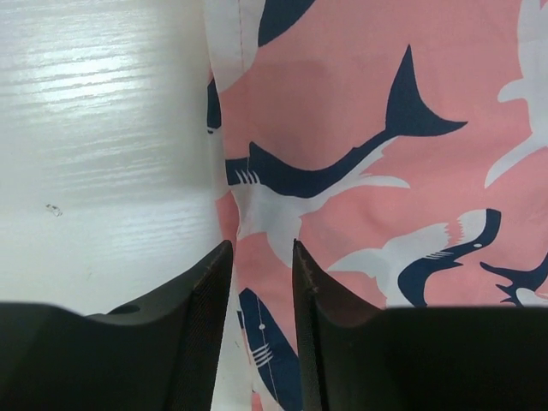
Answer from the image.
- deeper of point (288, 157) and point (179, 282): point (288, 157)
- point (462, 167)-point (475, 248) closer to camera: point (462, 167)
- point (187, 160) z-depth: 16.2 centimeters
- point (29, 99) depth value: 13.7 centimeters
